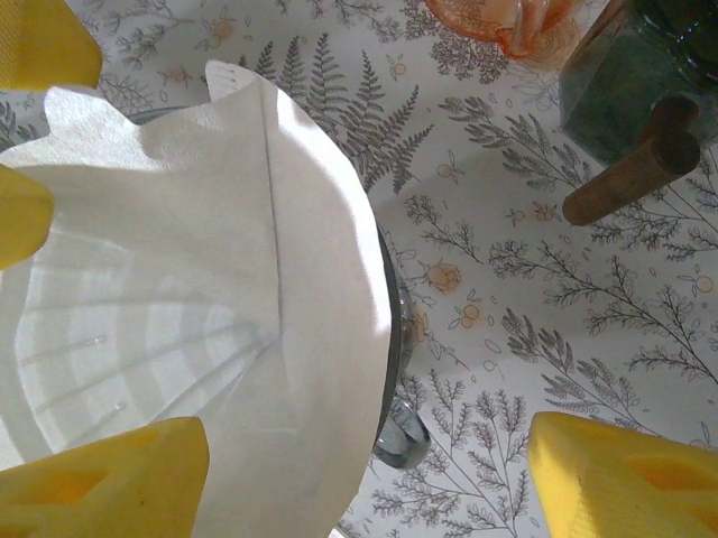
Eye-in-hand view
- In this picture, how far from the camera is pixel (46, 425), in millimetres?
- I'd estimate 109 millimetres.
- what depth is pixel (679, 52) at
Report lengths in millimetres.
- Roughly 164 millimetres from the viewpoint.
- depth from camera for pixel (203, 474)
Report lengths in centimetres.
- It's roughly 9 centimetres from the lens.
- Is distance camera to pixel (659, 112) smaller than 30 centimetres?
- Yes
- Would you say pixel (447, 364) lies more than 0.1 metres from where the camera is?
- Yes
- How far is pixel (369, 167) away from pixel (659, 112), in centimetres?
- Looks like 15 centimetres.
